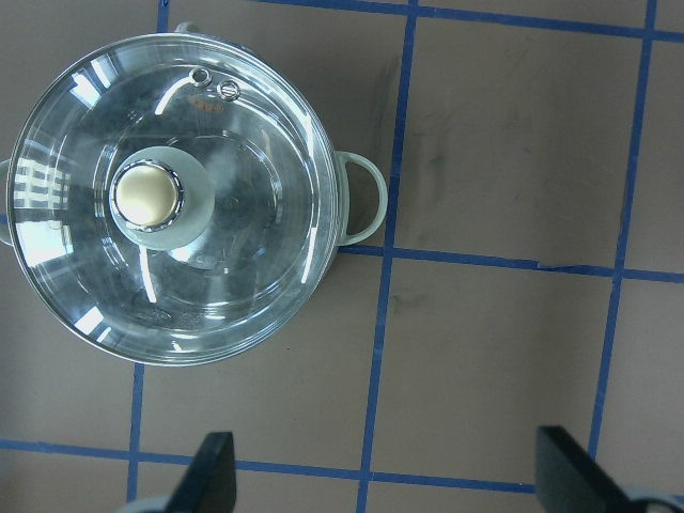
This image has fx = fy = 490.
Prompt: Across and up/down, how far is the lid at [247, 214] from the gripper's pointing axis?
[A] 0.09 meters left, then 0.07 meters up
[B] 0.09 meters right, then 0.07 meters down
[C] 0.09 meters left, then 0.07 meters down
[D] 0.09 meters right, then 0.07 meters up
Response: A

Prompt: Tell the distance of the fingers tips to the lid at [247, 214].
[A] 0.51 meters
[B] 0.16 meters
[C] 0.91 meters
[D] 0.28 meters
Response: D

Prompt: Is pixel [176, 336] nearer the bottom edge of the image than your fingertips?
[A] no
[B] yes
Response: A

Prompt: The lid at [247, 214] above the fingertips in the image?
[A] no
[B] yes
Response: B

